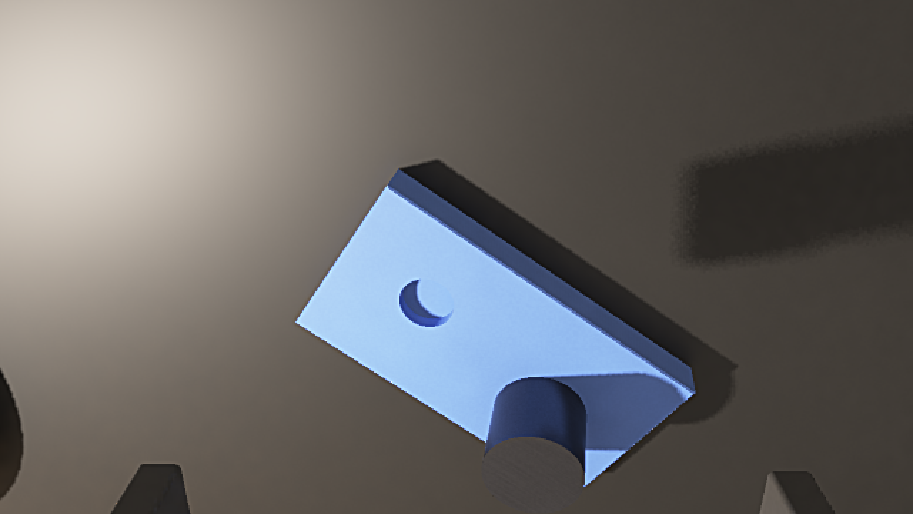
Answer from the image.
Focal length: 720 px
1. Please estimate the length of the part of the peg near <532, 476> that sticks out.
2.5 cm
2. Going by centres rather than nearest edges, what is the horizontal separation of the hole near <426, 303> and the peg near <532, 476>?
4.8 cm
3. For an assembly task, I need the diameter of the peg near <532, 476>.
2.7 cm
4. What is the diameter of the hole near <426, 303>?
1.6 cm
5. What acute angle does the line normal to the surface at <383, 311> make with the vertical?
0°
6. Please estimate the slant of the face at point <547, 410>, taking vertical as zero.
0°
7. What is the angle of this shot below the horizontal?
60°
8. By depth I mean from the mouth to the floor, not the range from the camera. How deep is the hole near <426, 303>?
0.4 cm
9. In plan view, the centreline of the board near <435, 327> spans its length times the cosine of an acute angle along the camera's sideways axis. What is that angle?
33°
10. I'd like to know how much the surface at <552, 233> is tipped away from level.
0°
